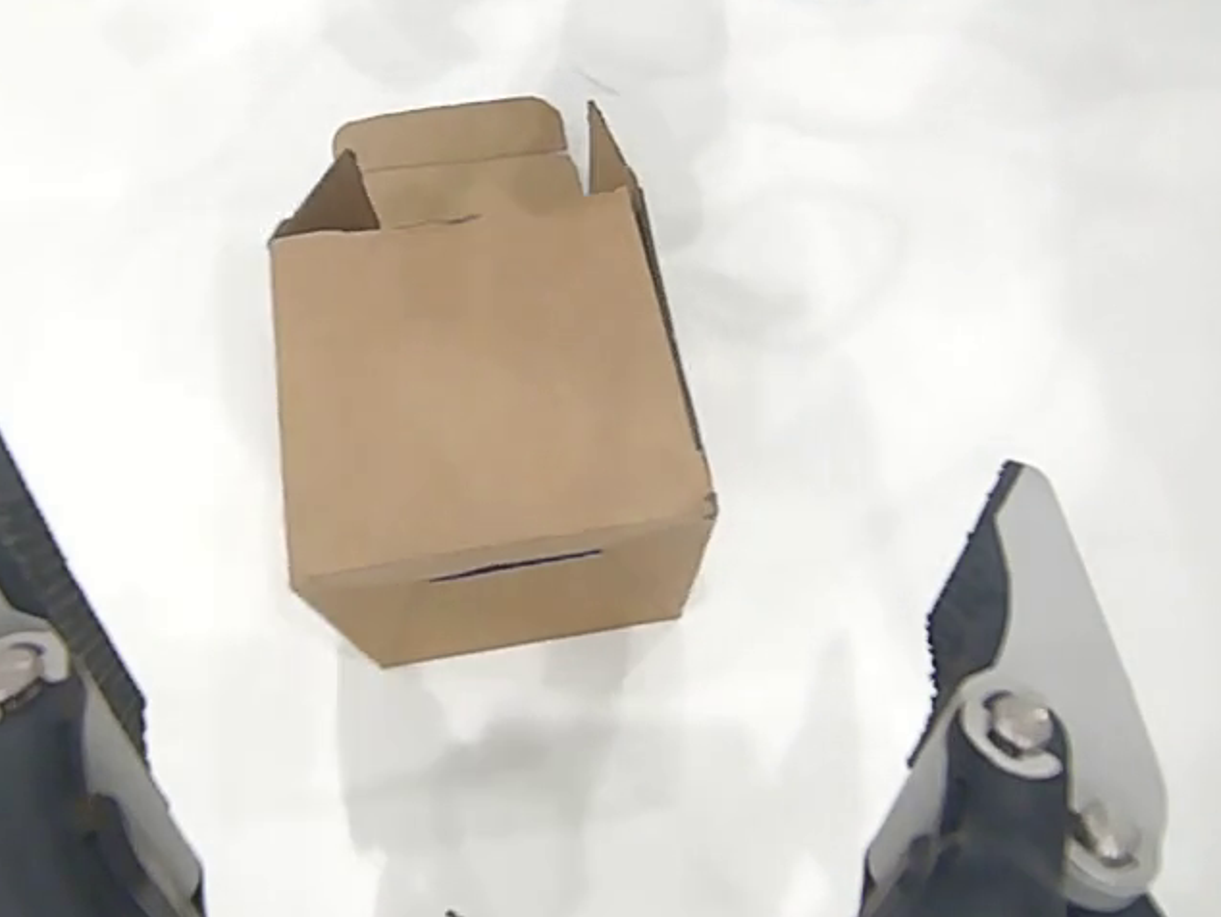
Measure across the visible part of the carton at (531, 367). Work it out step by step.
Actual size ≈ 8.1 cm
Endpoints: (278, 409), (677, 343)
Apparent size = √((677 − 278)² + (409 − 343)²) = 404 px
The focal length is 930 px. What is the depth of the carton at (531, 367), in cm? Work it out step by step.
Depth = focal length × actual size ÷ apparent size = 930 × 8.1 ÷ 404 = 18.6 cm
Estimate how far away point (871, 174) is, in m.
0.30
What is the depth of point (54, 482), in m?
0.27
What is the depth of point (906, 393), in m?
0.27
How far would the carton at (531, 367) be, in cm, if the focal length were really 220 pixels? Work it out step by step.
Depth = focal length × actual size ÷ apparent size = 220 × 8.1 ÷ 404 = 4.4 cm
